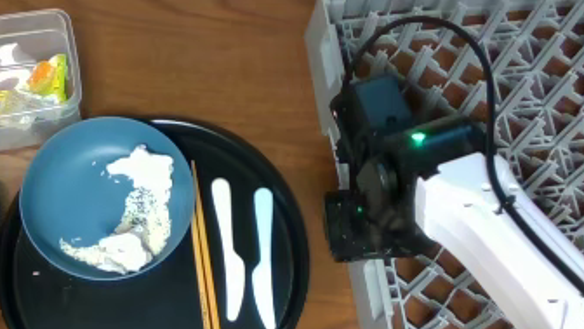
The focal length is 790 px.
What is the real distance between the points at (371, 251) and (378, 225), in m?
0.055
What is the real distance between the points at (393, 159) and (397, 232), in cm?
13.6
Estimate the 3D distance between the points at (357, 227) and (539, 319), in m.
0.278
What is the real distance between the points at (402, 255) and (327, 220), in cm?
8.3
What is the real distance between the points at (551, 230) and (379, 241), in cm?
23.1
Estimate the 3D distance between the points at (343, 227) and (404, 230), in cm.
6.5
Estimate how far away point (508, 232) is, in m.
0.515
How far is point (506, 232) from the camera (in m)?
0.515
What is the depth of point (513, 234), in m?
0.513
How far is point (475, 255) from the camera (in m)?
0.537
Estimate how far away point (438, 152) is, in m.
0.581
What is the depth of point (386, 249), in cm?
75.5
